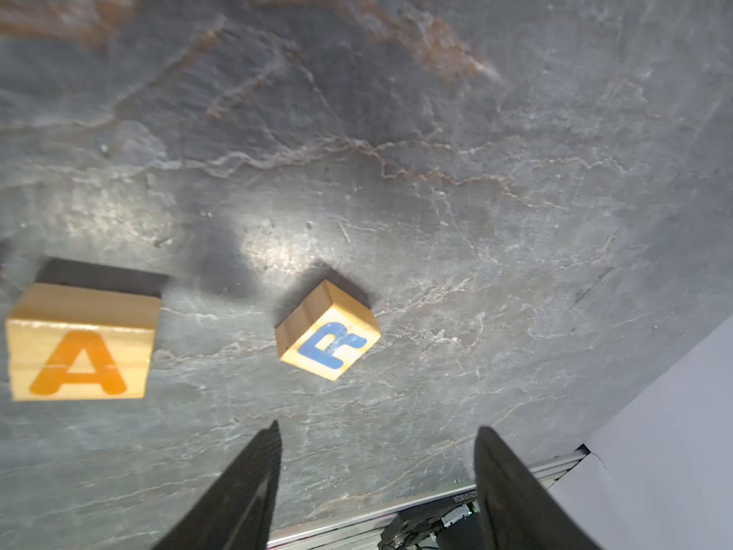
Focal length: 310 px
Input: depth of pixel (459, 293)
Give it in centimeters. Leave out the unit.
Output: 15.2
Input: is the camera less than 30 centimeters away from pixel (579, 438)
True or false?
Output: False
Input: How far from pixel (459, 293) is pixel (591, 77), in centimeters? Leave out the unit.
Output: 9.3
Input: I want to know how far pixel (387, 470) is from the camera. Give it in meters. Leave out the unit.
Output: 0.249
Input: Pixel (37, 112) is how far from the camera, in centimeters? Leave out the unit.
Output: 6.6
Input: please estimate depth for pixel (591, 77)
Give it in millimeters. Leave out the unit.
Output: 110
